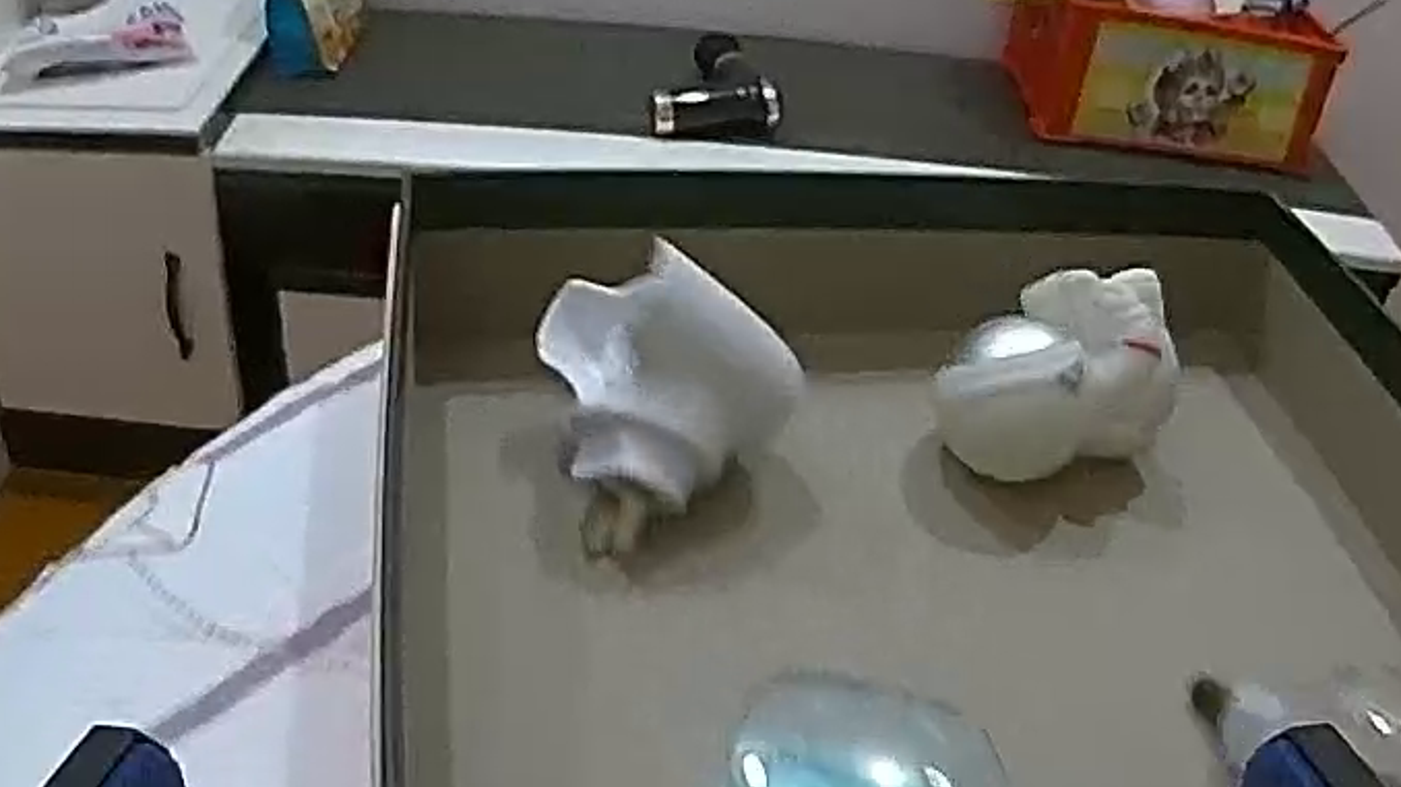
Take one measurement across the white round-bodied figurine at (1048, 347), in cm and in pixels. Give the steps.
Real size ≈ 5.2 cm
Edges: (1035, 280), (1071, 465)
Size in pixels = sqrt((1071 - 1035)^2 + (465 - 280)^2) = 188 px
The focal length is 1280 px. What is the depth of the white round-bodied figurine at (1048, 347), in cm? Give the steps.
Distance = focal length * real size / size in pixels = 1280 * 5.2 / 188 = 35.4 cm
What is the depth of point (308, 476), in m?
0.326
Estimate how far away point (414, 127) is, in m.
1.148
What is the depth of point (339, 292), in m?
1.190
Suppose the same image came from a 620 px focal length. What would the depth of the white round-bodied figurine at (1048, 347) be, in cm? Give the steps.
Distance = focal length * real size / size in pixels = 620 * 5.2 / 188 = 17.1 cm
